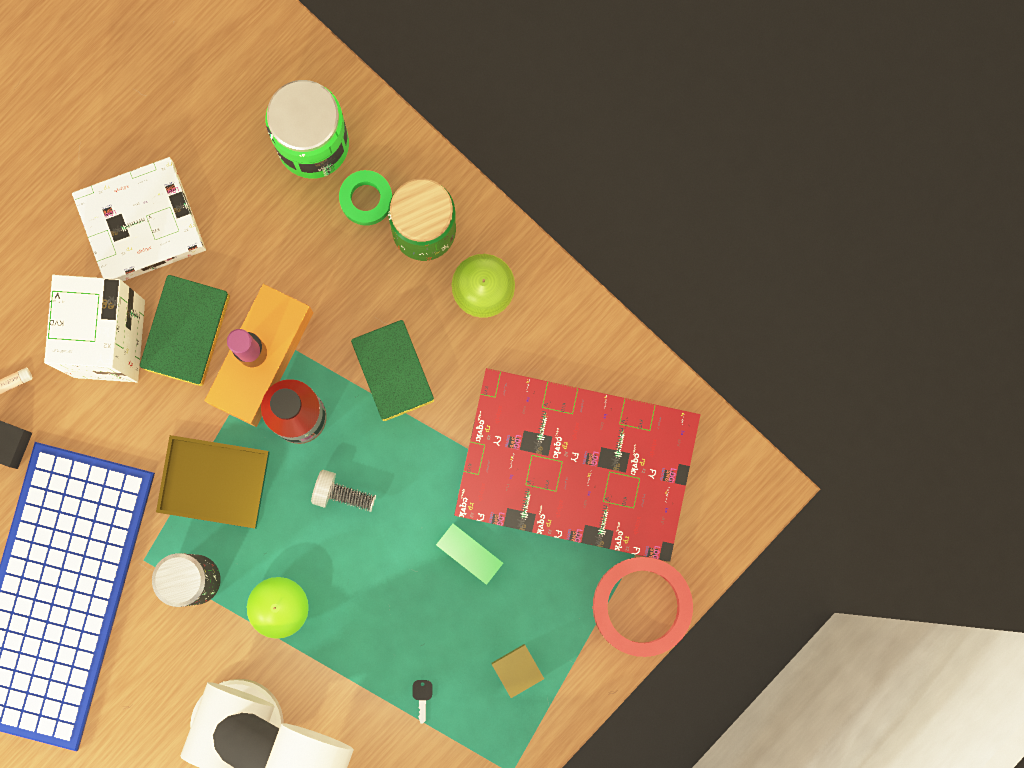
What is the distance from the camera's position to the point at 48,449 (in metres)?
2.144

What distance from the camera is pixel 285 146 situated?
2.057 metres

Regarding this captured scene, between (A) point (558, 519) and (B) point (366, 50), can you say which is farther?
(B) point (366, 50)

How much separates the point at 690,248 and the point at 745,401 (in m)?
0.247

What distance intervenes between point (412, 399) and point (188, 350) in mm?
243

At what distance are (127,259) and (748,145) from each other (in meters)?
1.249

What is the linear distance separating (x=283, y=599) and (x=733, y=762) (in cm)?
91.3

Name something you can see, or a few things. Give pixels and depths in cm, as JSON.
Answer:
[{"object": "cylinder", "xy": [243, 345], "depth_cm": 197.2}, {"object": "bolt", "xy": [339, 493], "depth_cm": 213.1}]

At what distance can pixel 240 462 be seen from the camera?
2.156 m

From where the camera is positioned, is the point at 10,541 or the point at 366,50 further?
the point at 366,50

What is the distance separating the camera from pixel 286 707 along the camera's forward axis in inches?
84.16

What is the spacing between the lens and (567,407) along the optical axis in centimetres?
215.3

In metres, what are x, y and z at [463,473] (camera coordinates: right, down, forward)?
(-0.051, 0.095, 2.144)

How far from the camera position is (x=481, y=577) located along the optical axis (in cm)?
213.7

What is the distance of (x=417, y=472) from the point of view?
7.093 ft

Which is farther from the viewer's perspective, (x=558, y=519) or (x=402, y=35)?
(x=402, y=35)

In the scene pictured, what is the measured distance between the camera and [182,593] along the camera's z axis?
201.2cm

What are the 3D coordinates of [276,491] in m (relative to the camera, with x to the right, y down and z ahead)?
(-0.250, 0.114, 2.157)
